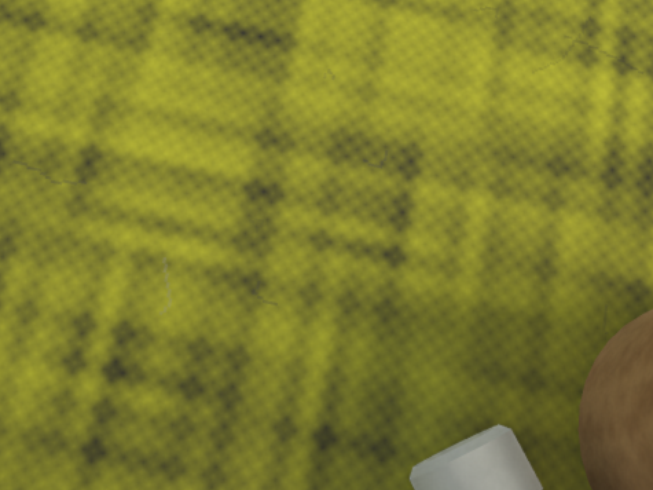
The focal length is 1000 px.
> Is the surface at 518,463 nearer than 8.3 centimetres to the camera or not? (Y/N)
N
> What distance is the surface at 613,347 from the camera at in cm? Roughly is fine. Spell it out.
thirteen centimetres
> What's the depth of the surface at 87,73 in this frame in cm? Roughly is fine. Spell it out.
fourteen centimetres
